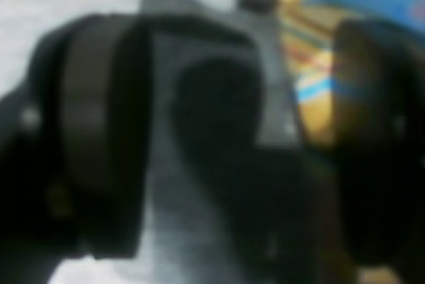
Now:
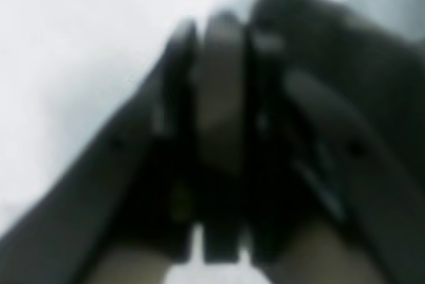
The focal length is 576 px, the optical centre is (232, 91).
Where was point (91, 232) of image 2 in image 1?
on the gripper
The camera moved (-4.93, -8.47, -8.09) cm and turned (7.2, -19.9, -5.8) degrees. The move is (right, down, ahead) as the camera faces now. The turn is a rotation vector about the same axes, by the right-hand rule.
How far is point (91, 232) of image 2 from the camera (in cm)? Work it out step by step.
Same point in image 1: it moves with the camera, so can't triangulate
Depth ≈ 6.7 cm
